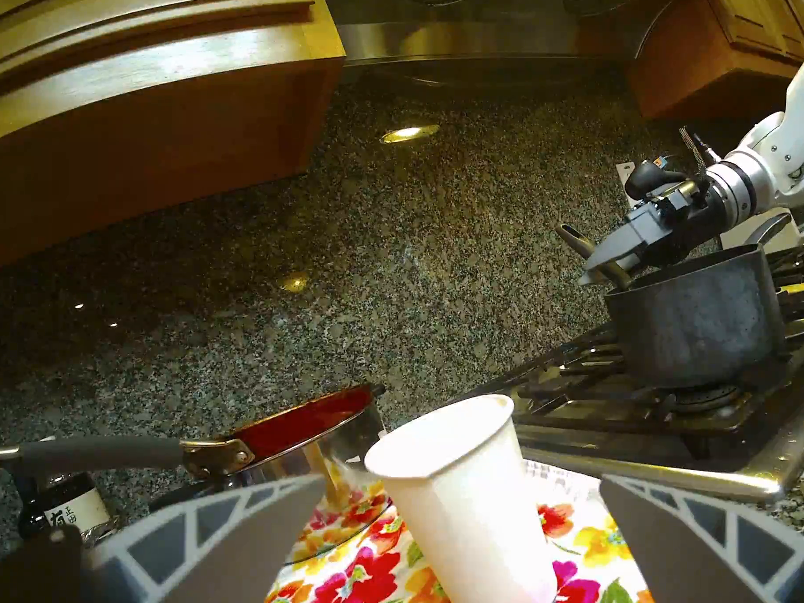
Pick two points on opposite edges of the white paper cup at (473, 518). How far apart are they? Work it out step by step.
True size: about 6.3 cm
Opposite edges: (412, 534), (534, 503)
Size in pixels = sqrt((534 - 412)^2 + (534 - 503)^2) = 126 px
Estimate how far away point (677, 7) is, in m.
0.853
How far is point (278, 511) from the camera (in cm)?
9.5
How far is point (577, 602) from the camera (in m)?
0.213
